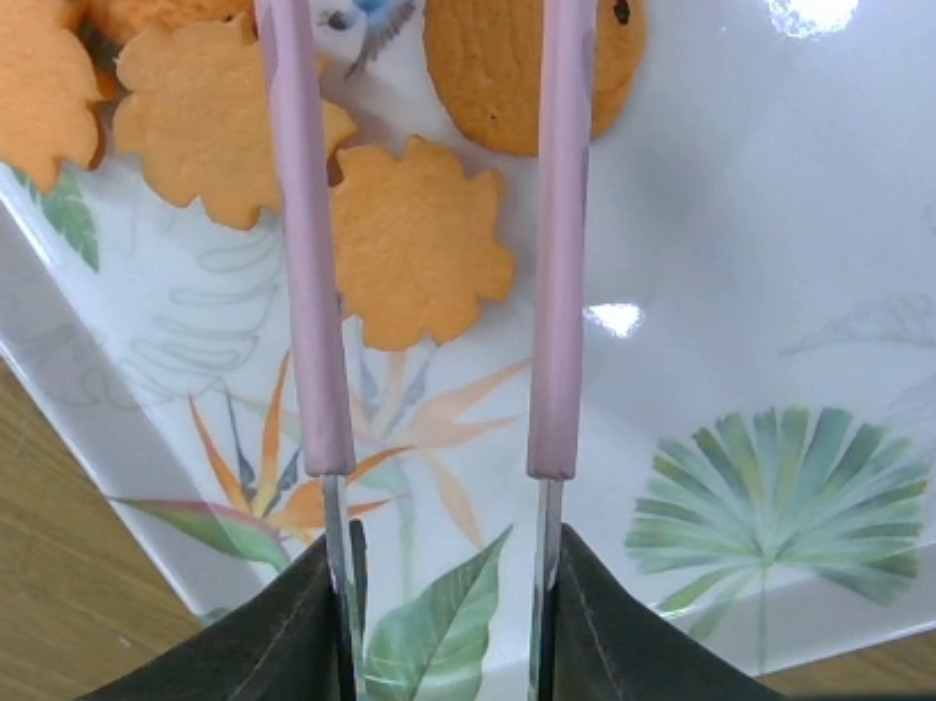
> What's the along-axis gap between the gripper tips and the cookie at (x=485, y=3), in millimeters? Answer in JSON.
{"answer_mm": 80}
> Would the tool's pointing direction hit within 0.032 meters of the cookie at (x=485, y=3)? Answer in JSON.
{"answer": false}
